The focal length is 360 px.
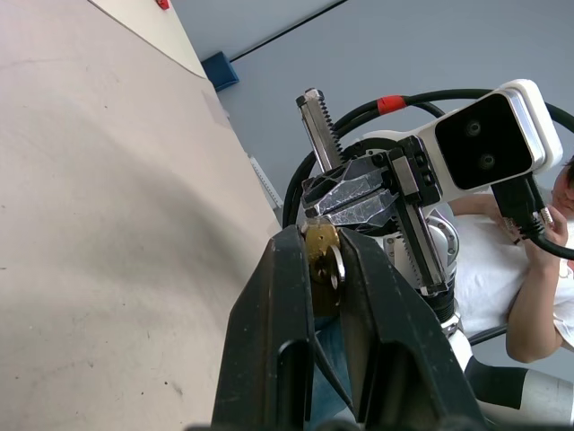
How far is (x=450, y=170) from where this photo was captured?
18.0 cm

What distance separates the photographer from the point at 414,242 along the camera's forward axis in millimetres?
186

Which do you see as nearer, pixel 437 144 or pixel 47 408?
pixel 47 408

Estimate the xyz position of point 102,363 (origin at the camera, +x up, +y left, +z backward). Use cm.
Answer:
(-6.1, 7.6, -14.4)

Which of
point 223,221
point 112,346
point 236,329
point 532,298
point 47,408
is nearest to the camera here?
point 236,329

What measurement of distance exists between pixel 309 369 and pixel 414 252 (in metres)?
0.141

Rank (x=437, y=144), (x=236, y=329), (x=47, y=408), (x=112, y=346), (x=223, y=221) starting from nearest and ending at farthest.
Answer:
(x=236, y=329), (x=47, y=408), (x=112, y=346), (x=437, y=144), (x=223, y=221)

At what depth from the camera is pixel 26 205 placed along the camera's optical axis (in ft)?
0.484

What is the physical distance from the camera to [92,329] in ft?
0.487

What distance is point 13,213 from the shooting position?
0.140 m

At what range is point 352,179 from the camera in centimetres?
15.9

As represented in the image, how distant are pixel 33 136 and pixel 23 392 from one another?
120 mm

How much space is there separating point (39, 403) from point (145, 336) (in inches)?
2.49

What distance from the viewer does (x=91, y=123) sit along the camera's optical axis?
226mm

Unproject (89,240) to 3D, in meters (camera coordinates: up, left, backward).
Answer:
(-0.012, 0.098, -0.173)

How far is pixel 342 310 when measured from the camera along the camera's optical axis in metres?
0.082

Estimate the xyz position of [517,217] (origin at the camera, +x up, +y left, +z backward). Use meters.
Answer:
(-0.001, -0.114, -0.175)

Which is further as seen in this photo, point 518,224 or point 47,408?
point 518,224

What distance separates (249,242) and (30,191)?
0.285 m

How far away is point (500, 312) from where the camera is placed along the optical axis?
926 millimetres

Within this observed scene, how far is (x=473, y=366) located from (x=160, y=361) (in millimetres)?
287

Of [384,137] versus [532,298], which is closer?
[384,137]

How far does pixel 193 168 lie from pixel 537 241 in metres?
0.300
